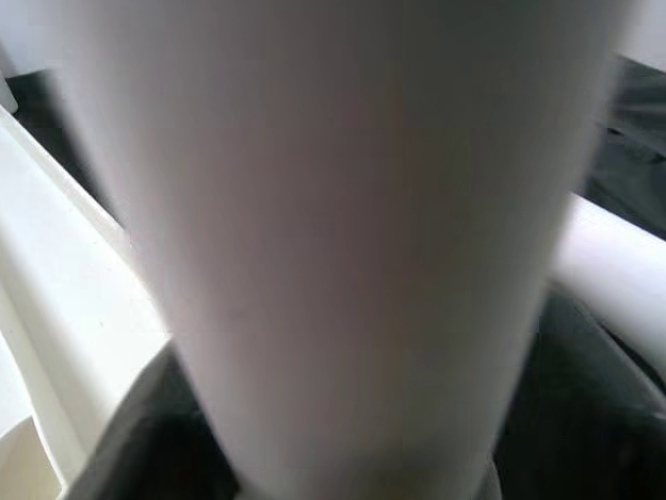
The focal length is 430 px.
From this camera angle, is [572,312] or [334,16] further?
[572,312]

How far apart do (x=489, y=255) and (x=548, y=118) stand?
18mm

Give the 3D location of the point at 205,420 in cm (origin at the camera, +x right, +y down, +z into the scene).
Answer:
(-1.8, 2.4, 6.0)

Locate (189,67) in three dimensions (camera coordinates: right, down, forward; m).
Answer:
(-0.016, -0.020, 0.047)

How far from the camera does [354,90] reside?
0.142 feet

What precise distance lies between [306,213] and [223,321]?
21 mm

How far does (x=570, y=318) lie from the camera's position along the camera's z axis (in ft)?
0.21

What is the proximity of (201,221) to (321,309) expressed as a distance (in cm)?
1.9

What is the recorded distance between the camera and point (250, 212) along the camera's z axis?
0.05m

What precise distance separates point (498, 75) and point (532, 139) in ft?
0.03

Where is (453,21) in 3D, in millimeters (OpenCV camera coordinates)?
(12, -22, 41)

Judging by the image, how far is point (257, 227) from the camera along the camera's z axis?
0.05 metres

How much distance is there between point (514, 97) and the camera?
46mm

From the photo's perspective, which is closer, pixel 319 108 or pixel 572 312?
pixel 319 108

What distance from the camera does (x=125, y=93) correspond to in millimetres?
52

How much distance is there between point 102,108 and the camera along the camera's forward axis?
0.06m

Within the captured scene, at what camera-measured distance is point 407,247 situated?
50mm

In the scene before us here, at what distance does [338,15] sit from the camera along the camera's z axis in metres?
0.04
